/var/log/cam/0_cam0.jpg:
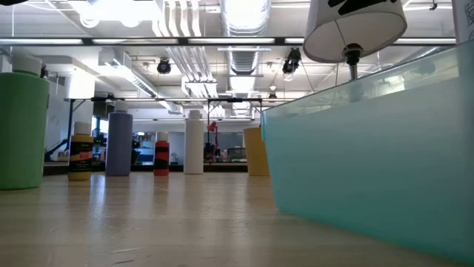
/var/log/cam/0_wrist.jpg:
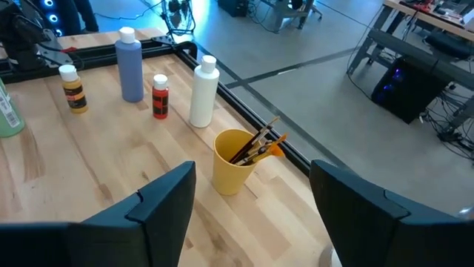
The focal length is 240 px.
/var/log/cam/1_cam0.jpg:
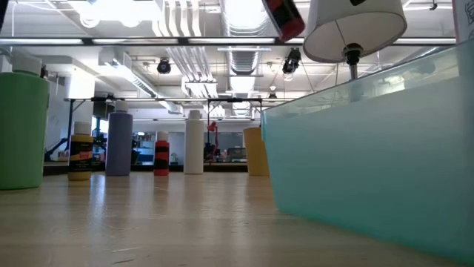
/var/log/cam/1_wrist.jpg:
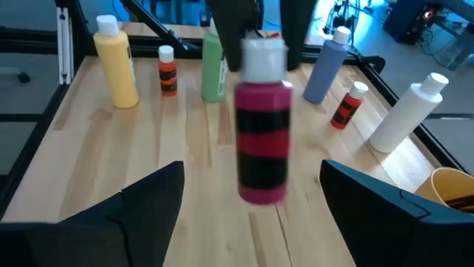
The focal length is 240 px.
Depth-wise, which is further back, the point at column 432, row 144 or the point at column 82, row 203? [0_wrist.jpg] The point at column 432, row 144.
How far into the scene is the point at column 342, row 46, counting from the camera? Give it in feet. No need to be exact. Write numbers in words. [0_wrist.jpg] Eleven feet.
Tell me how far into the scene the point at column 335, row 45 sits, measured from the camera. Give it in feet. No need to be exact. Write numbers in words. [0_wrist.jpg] Eleven feet.
